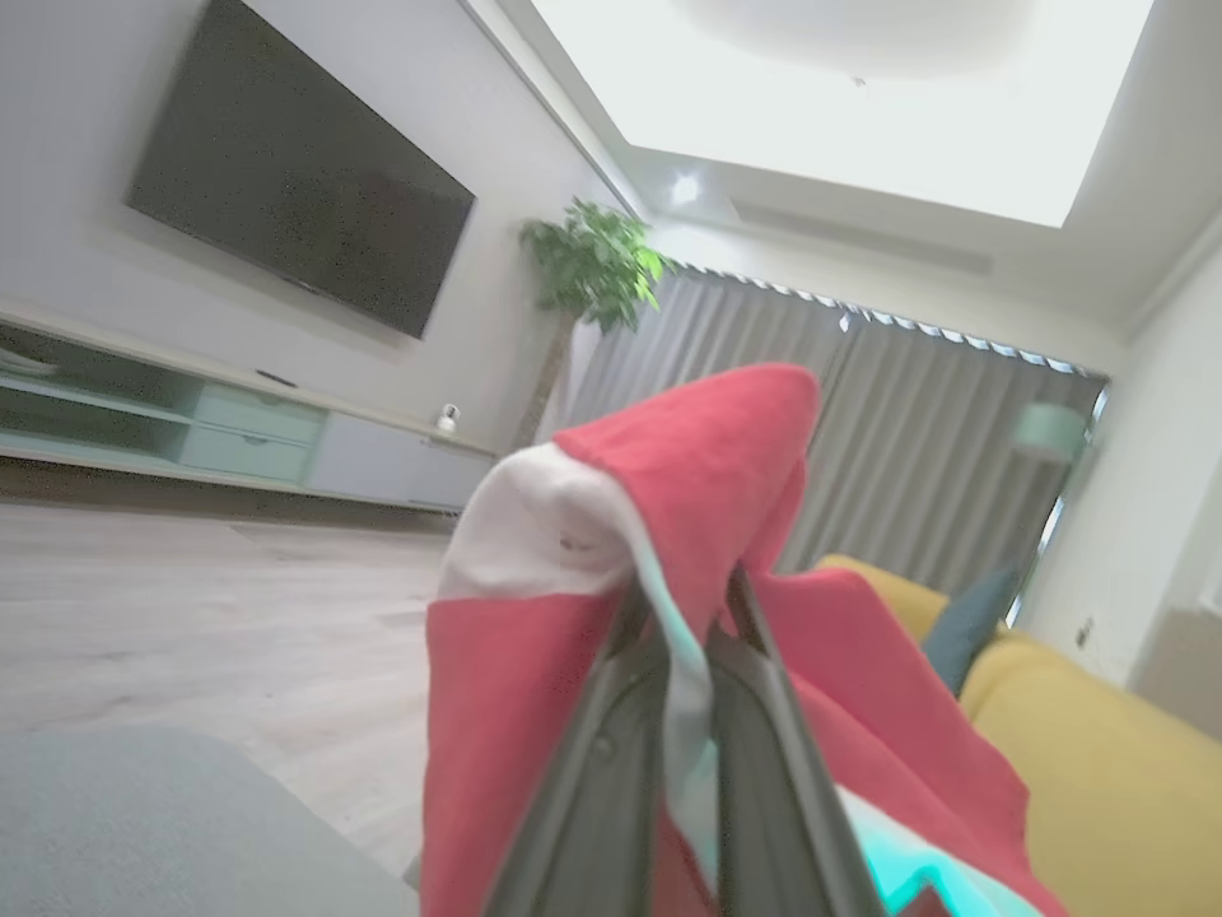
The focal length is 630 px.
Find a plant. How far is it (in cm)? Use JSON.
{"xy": [592, 268], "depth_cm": 346.7}
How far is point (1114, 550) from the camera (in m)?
2.044
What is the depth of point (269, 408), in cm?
214.8
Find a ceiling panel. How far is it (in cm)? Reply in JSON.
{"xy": [859, 89], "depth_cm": 230.6}
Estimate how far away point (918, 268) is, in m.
3.606
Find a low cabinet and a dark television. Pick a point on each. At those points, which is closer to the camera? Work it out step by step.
Low cabinet: pixel (122, 420), depth ≈ 187.1 cm
Dark television: pixel (301, 217), depth ≈ 223.5 cm
Comparison: 187.1 < 223.5
Closer: low cabinet
